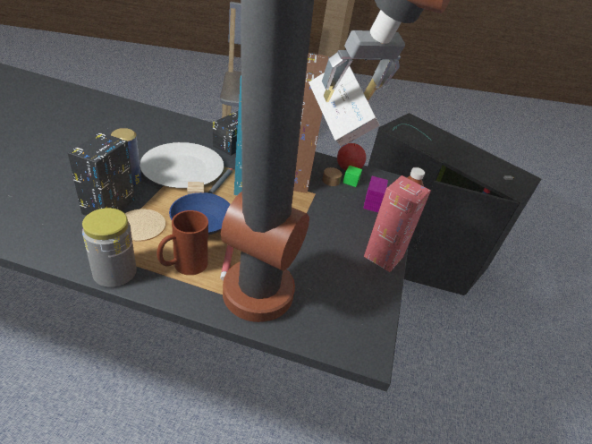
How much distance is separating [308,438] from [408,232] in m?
0.980

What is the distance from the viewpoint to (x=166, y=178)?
1105 mm

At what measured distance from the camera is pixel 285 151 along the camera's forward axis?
0.597 m

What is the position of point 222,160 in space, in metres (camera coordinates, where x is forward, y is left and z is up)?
(1.181, 0.197, 0.165)

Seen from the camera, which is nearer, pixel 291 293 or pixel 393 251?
pixel 291 293

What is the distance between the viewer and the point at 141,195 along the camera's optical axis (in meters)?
1.053

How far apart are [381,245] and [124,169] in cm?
58.2

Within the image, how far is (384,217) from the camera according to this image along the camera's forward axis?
90.8 centimetres

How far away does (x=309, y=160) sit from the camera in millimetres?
1084

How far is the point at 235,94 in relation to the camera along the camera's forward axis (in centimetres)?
244.1

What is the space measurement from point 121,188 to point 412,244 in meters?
1.415

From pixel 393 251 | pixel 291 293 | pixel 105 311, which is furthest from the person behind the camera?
pixel 105 311

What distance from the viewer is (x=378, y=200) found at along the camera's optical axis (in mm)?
1105

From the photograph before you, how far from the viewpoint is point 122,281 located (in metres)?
0.837

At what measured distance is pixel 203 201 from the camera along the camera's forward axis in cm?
103.3

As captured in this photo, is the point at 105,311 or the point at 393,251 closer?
the point at 393,251

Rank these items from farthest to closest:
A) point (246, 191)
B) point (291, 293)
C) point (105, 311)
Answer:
1. point (105, 311)
2. point (291, 293)
3. point (246, 191)

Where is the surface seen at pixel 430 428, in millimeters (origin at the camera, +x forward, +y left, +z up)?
(1609, -503, -769)

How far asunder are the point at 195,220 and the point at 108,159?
0.714 feet

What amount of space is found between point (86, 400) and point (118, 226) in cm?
105.9

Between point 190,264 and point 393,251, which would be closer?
point 190,264

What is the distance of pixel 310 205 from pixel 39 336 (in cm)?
125.4

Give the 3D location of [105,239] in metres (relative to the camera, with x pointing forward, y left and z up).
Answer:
(0.760, 0.325, -0.029)
